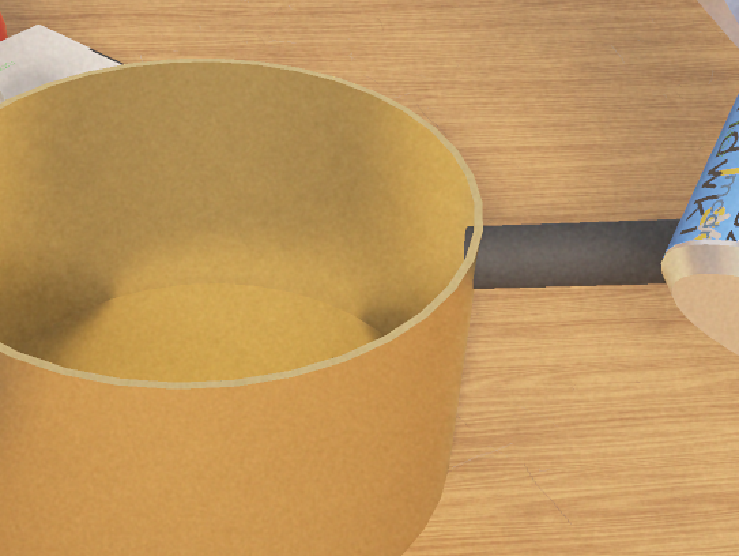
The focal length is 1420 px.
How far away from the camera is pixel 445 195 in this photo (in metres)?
0.542

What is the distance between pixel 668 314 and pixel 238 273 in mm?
195

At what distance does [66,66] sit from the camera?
715mm

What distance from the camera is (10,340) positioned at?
23.31 inches

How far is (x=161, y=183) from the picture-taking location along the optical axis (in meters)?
0.605

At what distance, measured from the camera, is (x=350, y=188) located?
0.592 metres

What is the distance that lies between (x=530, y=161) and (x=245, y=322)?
0.199m

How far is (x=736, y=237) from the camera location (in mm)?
257

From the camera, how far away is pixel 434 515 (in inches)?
21.28

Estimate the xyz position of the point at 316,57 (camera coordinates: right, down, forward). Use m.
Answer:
(-0.031, -0.127, 0.819)

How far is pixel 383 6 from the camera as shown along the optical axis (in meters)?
0.874

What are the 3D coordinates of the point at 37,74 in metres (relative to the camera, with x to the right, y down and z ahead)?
(-0.165, -0.101, 0.708)

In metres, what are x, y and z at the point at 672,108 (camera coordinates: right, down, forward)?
(0.169, -0.094, 0.791)

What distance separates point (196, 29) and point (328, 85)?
0.291m

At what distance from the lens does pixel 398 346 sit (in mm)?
447

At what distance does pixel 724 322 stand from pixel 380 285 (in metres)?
0.326
